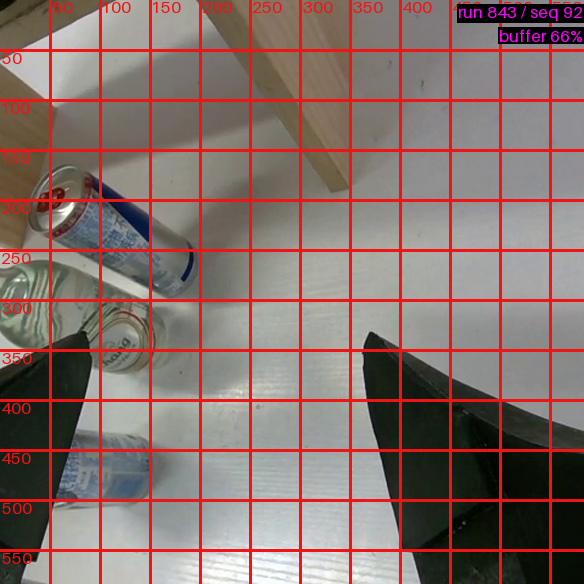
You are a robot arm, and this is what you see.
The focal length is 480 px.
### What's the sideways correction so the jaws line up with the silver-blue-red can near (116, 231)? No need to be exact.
8 centimeters to the left.

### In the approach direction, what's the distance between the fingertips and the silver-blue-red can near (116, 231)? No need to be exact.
About 16 centimeters.

